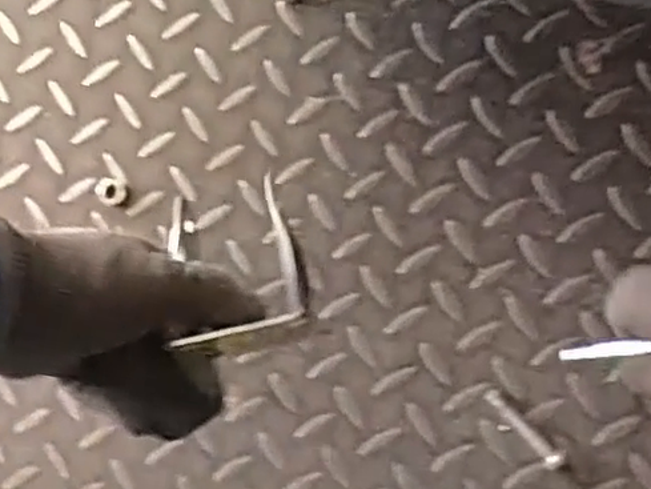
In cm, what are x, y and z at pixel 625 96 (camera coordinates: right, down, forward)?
(18.4, -9.0, 55.3)

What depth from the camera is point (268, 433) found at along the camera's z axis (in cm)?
55.8

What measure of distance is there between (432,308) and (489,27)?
7.11 inches

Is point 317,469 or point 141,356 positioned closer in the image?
point 141,356

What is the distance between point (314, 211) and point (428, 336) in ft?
0.355

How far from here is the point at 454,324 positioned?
55.4 centimetres

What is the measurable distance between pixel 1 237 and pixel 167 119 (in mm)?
273

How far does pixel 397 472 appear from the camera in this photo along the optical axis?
0.549 metres

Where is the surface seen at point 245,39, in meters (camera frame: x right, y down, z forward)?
(-0.052, -0.133, 0.574)

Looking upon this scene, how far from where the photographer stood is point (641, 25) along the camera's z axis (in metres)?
0.557

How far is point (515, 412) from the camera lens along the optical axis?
54.5 cm

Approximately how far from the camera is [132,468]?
0.565 meters

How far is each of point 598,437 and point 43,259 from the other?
0.369 meters

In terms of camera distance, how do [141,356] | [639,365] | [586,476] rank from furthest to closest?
[586,476] → [141,356] → [639,365]

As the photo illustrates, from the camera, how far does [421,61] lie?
56.7 cm

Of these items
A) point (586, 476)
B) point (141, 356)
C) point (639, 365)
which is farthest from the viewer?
point (586, 476)

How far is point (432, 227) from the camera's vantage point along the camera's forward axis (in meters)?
0.559

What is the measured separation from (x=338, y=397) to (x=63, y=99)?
269 millimetres

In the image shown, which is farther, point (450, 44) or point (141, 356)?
point (450, 44)

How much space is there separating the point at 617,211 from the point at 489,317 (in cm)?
10.1

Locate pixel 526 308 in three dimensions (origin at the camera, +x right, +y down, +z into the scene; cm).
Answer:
(12.6, 4.0, 55.0)

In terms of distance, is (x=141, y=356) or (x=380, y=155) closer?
(x=141, y=356)

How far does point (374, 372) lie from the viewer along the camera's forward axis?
0.554 m
